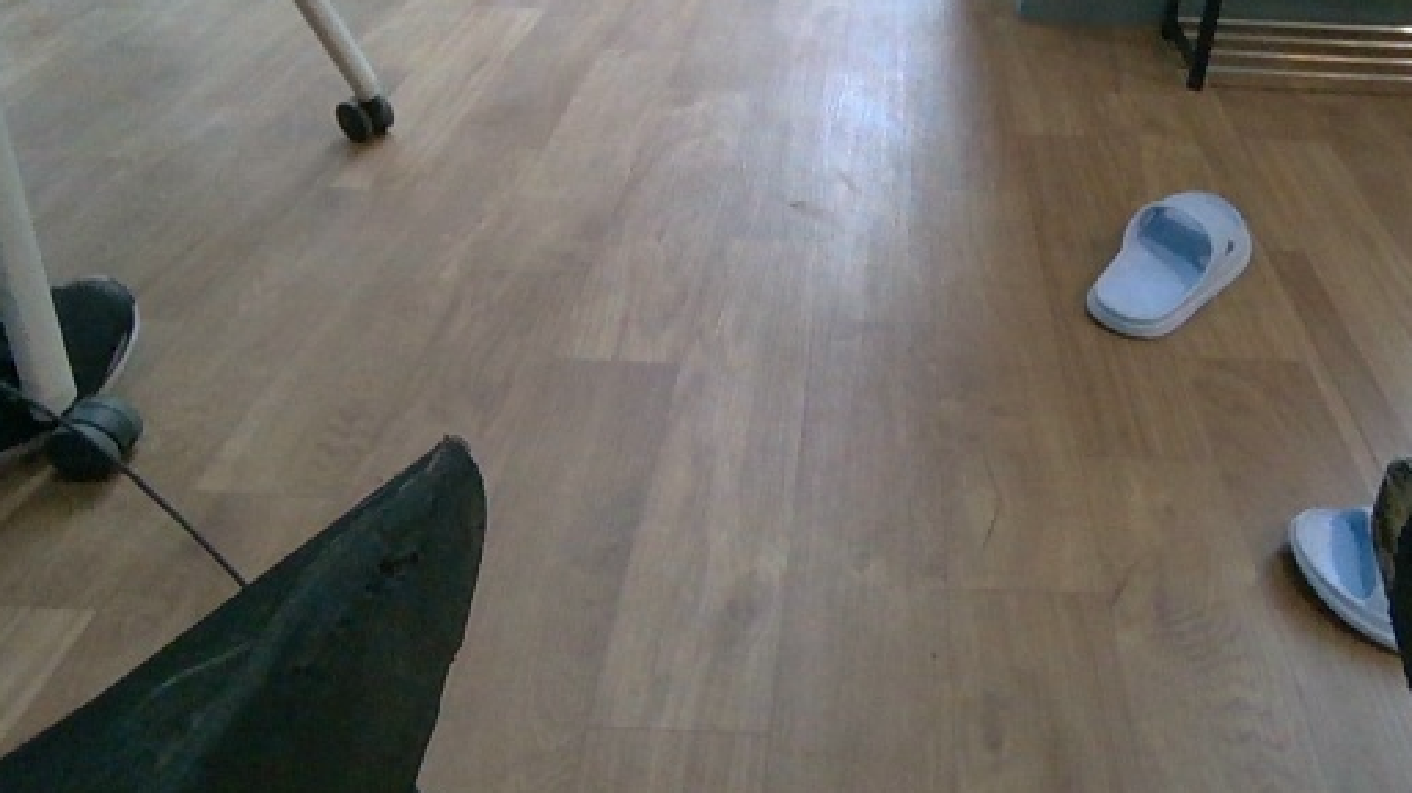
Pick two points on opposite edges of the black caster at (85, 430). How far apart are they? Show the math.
Physical size ≈ 5.1 cm
Edge pixels: (66, 412), (119, 464)
Size in pixels = √((119 - 66)² + (464 - 412)²) = 74 px
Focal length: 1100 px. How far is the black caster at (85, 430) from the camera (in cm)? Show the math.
Distance = focal length · physical size / size in pixels = 1100 · 5.1 / 74 = 75.8 cm
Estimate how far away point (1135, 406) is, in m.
0.848
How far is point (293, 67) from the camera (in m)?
1.396
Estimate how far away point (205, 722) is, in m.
0.065
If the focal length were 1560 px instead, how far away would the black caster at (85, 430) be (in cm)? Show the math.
Distance = focal length · physical size / size in pixels = 1560 · 5.1 / 74 = 107.5 cm
